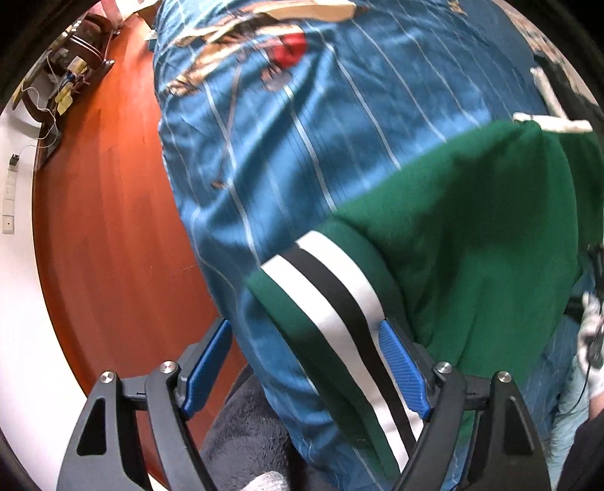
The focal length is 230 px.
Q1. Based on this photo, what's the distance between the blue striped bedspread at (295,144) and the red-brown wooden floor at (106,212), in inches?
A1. 33.7 in

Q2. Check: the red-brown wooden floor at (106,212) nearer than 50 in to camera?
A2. yes

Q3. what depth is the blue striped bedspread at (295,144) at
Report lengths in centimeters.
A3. 14.8 cm

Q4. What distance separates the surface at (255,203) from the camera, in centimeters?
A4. 15.7 cm

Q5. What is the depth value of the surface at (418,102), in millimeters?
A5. 162 mm

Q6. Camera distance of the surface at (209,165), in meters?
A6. 0.170 m

